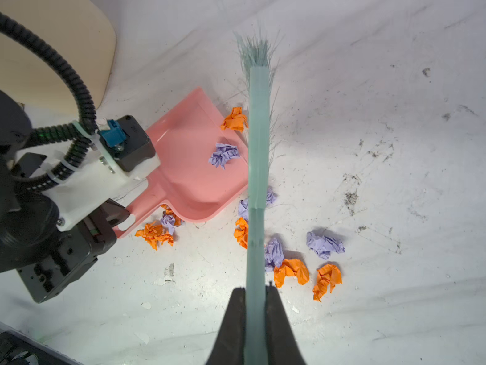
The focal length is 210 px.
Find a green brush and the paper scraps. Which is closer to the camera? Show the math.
Green brush: pixel (259, 144), depth ≈ 9.5 cm
Paper scraps: pixel (324, 245), depth ≈ 25.3 cm
Depths: 9.5 < 25.3
Closer: green brush
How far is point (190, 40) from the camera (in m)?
0.34
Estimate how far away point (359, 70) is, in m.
0.27
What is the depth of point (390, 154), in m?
0.26
